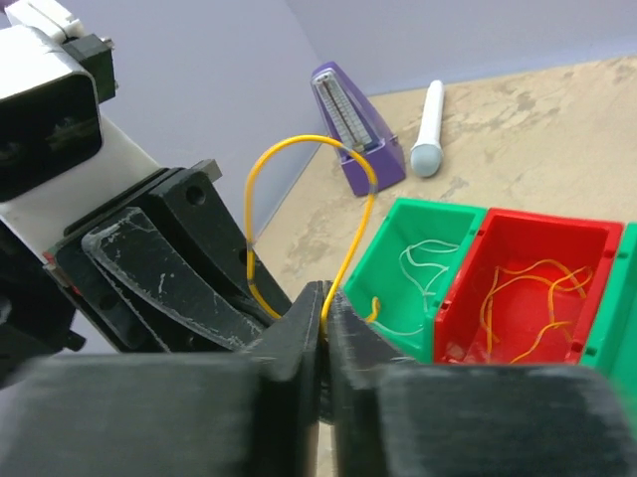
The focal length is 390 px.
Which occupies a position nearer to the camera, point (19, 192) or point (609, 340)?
point (19, 192)

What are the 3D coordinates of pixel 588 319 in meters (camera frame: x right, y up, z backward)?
(0.205, -0.058, -0.302)

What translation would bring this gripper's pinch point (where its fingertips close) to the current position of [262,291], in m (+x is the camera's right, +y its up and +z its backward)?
(-0.024, -0.001, -0.006)

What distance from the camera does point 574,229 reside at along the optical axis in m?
0.355

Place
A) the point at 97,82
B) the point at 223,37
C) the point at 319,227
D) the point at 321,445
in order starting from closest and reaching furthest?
the point at 321,445, the point at 97,82, the point at 319,227, the point at 223,37

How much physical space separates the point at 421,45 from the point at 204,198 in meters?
0.724

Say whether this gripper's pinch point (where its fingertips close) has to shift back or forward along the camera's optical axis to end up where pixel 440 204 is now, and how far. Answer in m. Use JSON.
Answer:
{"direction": "forward", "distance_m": 0.304}

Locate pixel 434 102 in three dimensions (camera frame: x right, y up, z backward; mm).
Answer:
(184, 242, -664)

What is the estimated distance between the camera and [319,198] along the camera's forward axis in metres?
0.727

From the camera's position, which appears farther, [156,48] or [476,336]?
[156,48]

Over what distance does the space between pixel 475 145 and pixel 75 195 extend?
0.570 metres

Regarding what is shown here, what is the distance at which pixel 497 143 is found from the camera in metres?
0.574

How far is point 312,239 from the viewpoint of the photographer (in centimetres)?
66.6

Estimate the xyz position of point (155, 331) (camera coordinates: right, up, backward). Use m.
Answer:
(-0.064, -0.033, -0.147)

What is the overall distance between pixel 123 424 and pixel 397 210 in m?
0.472

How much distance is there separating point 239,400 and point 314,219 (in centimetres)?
66.9

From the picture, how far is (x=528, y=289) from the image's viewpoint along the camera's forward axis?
417 mm

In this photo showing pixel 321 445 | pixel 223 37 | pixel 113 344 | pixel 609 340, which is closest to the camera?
pixel 321 445

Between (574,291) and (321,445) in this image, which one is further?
(574,291)

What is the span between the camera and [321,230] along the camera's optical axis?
668mm

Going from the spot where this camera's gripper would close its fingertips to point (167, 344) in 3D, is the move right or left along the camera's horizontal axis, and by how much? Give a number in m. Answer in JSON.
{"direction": "left", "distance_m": 0.059}

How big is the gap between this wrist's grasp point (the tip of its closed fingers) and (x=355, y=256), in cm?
44.0

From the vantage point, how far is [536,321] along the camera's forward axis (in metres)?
0.394

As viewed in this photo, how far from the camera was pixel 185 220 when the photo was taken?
0.478 ft

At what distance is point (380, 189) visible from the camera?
643 millimetres

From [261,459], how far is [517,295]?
1.440 feet

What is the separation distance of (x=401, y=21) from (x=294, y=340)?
0.783 metres
